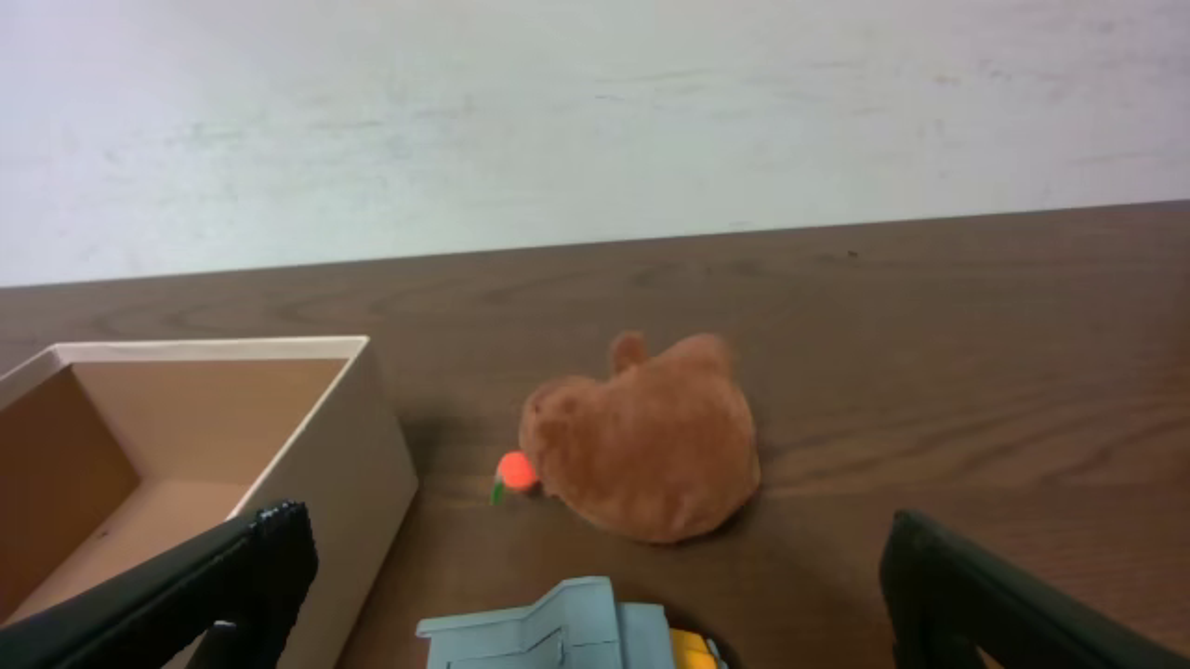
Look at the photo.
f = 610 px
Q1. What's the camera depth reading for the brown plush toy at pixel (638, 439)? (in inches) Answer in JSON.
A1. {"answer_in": 10.5}

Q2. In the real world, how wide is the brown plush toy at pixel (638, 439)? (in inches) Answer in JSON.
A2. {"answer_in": 4.1}

